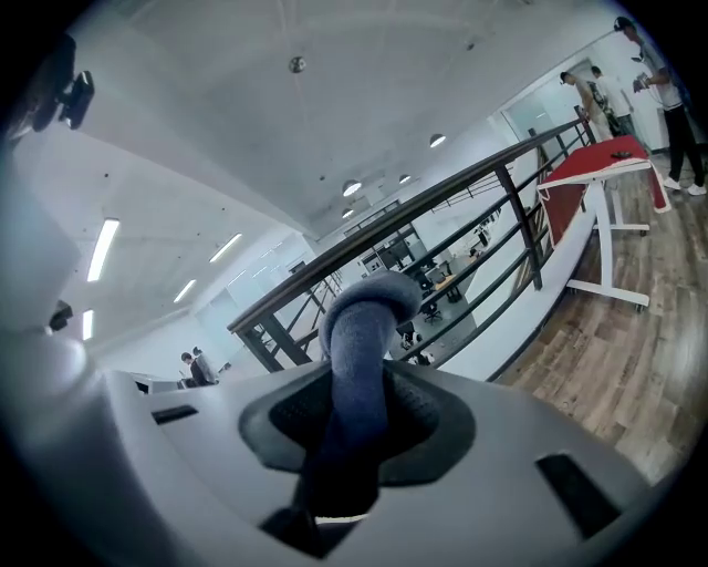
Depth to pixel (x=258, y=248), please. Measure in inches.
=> Roughly 212.8 in
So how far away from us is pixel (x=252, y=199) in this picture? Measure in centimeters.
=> Roughly 186.9 cm
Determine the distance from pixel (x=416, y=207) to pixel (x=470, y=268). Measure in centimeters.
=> Roughly 40.7 cm
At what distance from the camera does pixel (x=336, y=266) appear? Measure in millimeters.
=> Roughly 666 mm
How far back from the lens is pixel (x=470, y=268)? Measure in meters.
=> Roughly 0.732 m
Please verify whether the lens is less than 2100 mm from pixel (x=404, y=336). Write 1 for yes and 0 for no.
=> 0
